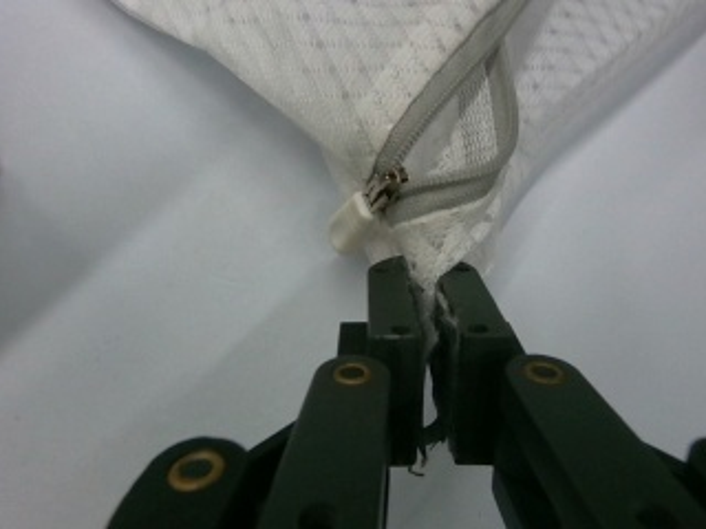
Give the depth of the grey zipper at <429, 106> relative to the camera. About 111 millimeters
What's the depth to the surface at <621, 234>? About 132 millimeters
